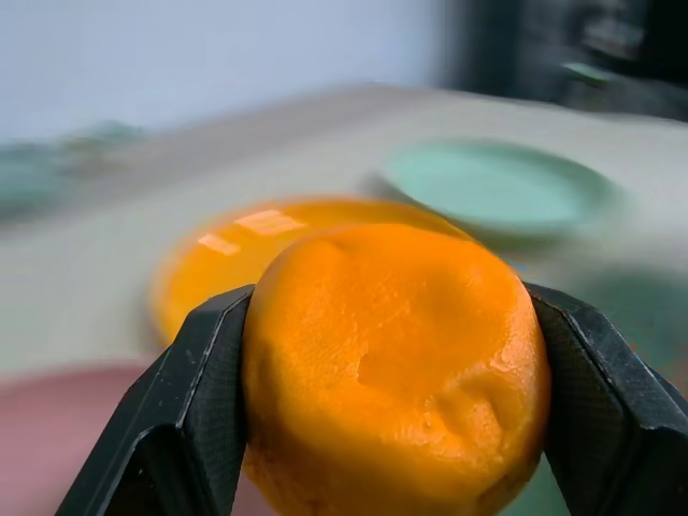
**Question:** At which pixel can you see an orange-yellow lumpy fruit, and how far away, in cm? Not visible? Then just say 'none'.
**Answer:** <392, 367>, 7 centimetres

